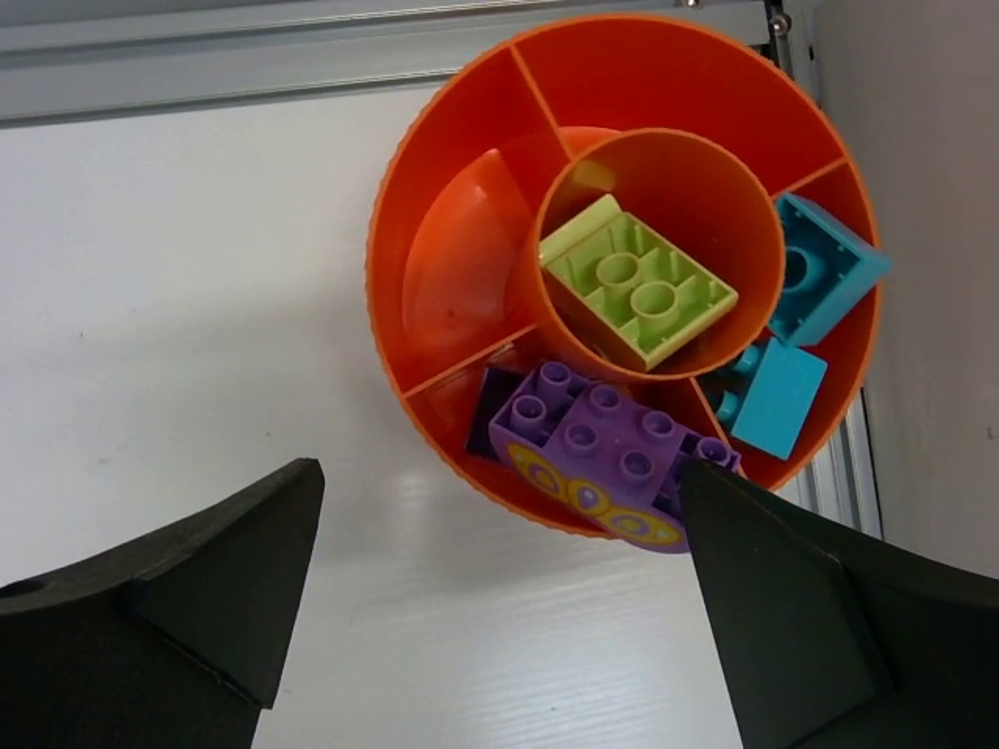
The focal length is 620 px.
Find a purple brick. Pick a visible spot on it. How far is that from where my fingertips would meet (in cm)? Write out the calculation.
Where the fingertips would meet: pixel (499, 471), depth ≈ 14.9 cm
Purple brick: pixel (609, 453), depth ≈ 15.0 cm
Forward = object depth - fingertip depth = 15.0 - 14.9 = 0.1 cm
Right of the fingertips ≈ 2.7 cm
Down from the fingertips ≈ -0.4 cm
Total distance = √(forward² + right² + down²) = √(0.1² + 2.7² + (-0.4)²) = 2.7 cm
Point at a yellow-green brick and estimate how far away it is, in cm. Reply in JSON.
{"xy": [636, 287], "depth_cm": 17.7}
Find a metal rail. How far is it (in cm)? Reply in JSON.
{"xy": [236, 70], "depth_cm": 26.5}
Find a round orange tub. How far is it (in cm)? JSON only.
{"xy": [389, 236], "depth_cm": 18.8}
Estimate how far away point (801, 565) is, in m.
0.089
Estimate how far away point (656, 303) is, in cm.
17.5
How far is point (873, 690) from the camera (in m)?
0.071
